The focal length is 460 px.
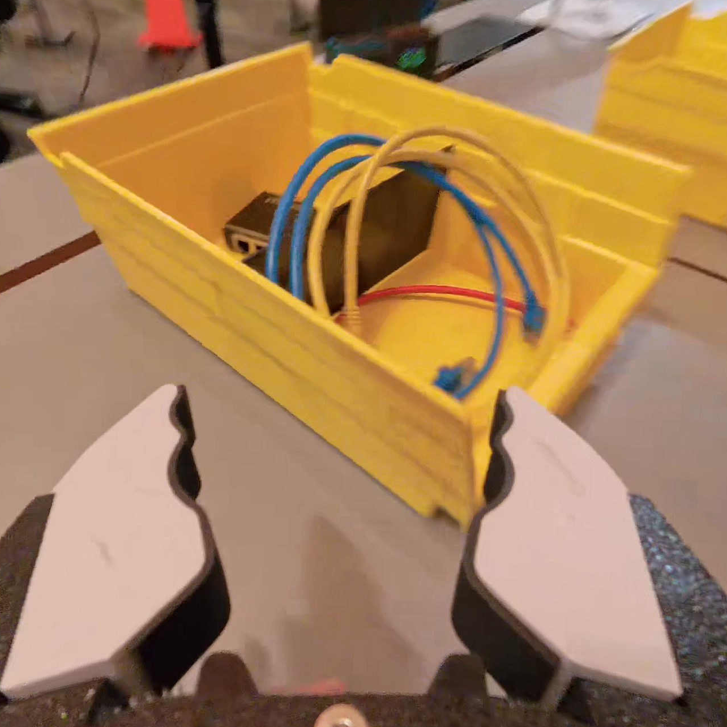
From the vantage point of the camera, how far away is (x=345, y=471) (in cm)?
23.9

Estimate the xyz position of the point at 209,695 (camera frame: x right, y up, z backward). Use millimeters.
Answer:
(-18, -39, -47)

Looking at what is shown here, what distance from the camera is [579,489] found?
0.284ft

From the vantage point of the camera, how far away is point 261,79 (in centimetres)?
34.3

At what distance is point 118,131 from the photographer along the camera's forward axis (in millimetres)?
284

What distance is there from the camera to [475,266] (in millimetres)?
355

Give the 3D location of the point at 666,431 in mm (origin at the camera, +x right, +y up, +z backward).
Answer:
(176, -43, -271)

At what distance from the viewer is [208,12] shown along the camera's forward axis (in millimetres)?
1960

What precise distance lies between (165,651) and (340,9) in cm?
67.5

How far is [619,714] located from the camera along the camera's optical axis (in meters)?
0.050

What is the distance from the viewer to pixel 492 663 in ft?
0.217

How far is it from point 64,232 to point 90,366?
158mm

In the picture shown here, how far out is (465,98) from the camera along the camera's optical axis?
1.026 ft

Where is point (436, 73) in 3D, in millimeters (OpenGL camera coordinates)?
(94, 374, -670)

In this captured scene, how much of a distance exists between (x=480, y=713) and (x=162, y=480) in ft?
0.218

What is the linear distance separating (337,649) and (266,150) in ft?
1.122
